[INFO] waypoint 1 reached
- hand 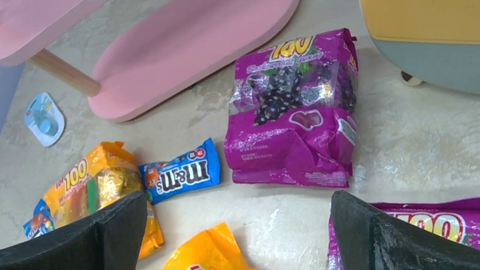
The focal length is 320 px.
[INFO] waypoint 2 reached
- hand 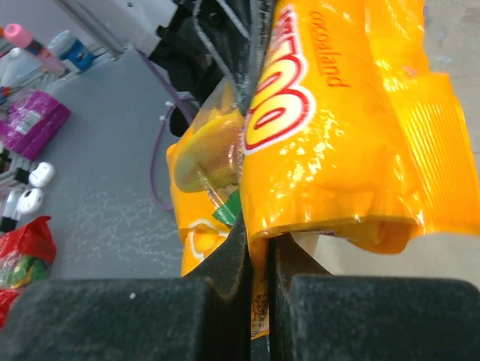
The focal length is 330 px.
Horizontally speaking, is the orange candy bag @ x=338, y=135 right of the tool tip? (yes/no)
Yes.
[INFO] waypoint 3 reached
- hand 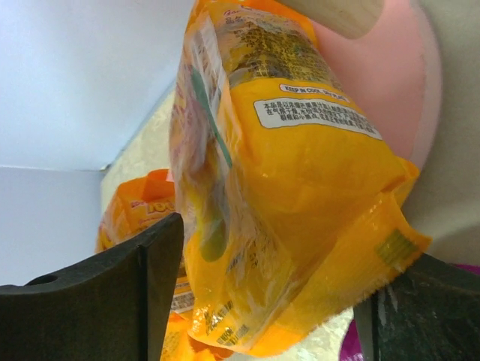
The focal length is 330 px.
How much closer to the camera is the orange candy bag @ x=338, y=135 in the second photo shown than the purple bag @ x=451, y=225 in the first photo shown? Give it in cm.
14.1
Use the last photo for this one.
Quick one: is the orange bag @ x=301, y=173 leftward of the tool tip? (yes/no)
No.
